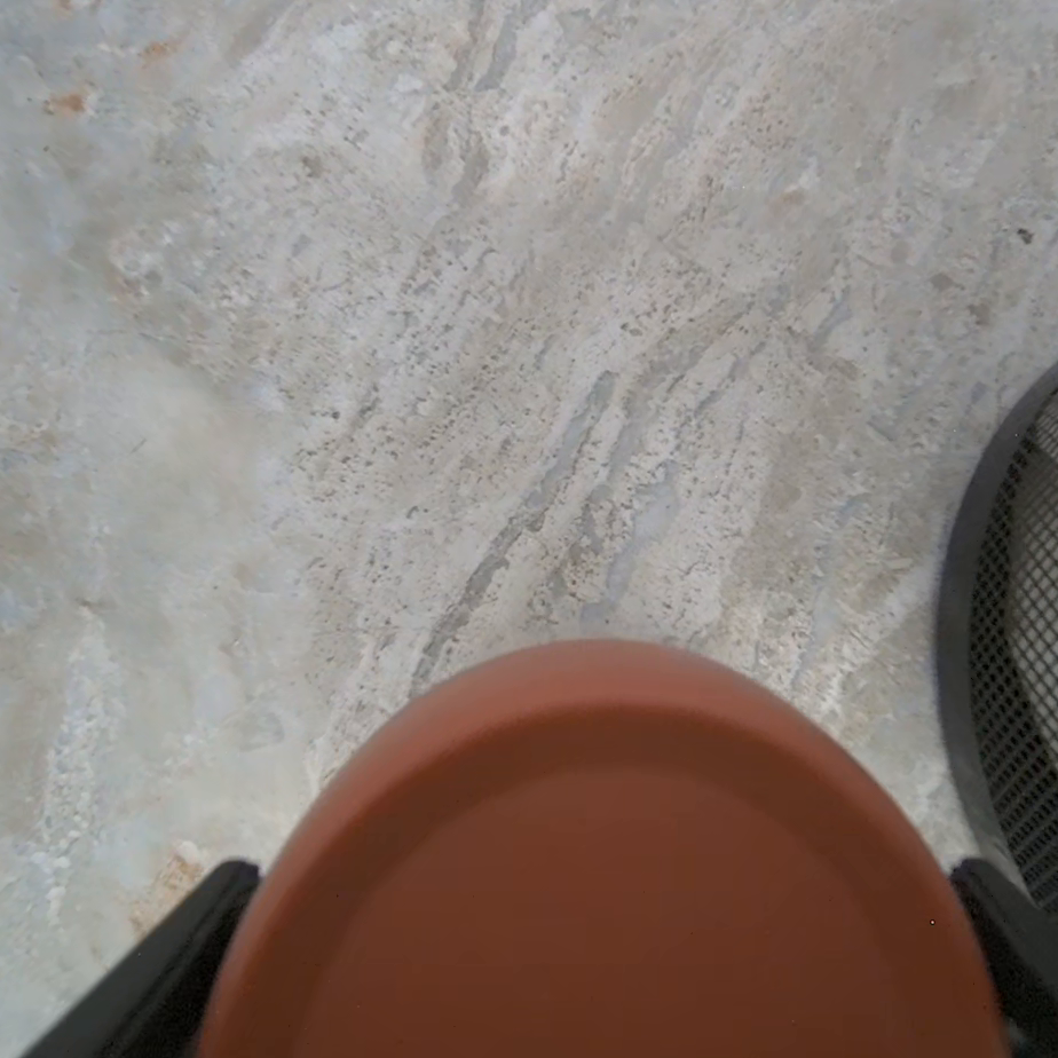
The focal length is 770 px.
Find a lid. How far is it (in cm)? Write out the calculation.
Position in the image: (599, 886)
Endpoints: (262, 884), (950, 884)
Size in the image = 950 - 262 = 688 px
Real size ≈ 6.7 cm
Depth = focal length × real size / size in the image = 770 × 6.7 / 688 = 7.5 cm
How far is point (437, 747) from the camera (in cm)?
7.2
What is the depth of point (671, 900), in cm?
7.4
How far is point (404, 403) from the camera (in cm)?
19.4
